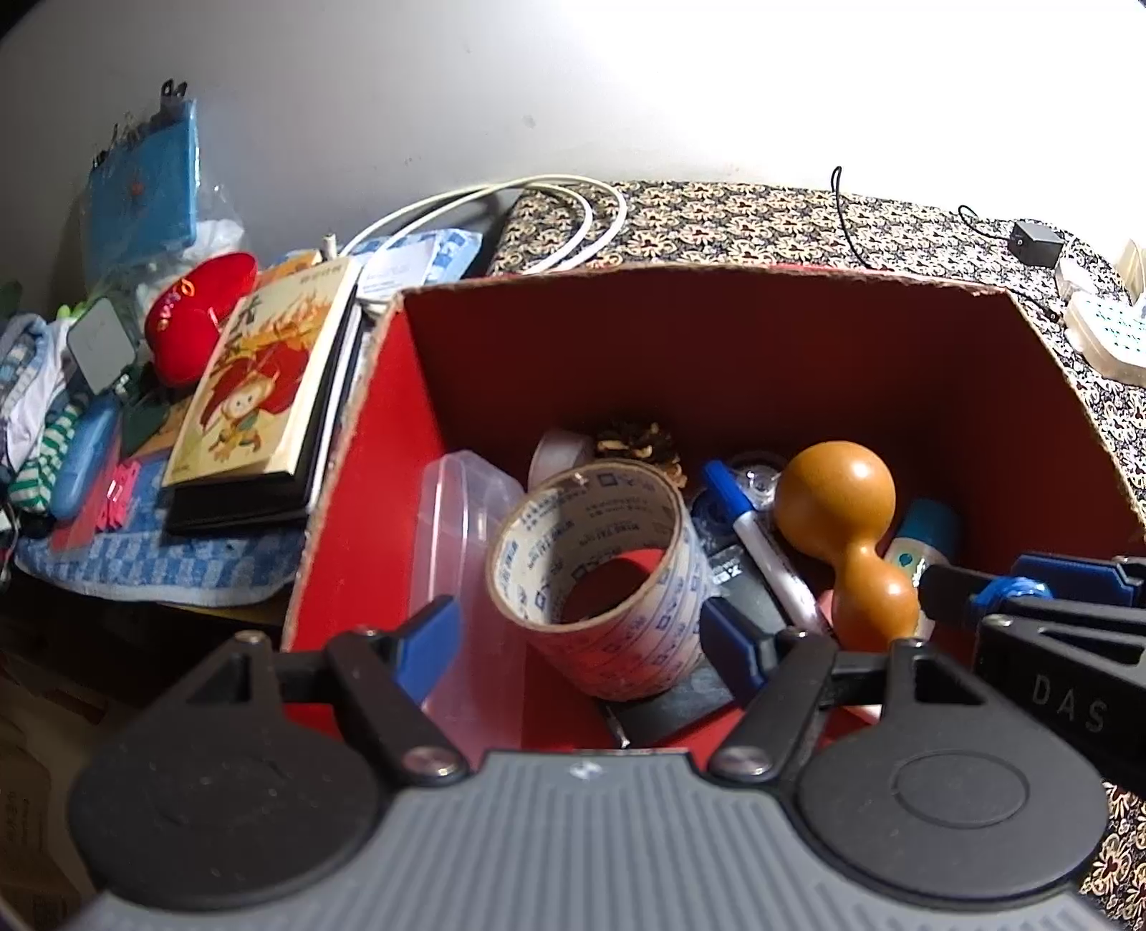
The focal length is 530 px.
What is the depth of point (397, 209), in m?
0.546
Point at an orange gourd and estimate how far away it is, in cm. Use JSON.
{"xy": [834, 501], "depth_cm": 20.9}
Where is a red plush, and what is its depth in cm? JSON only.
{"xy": [193, 322], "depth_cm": 38.4}
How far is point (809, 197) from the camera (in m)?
0.480
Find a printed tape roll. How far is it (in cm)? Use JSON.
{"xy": [644, 644], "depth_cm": 17.8}
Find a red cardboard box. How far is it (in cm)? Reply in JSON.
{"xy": [702, 276], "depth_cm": 20.1}
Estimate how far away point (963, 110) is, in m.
0.372
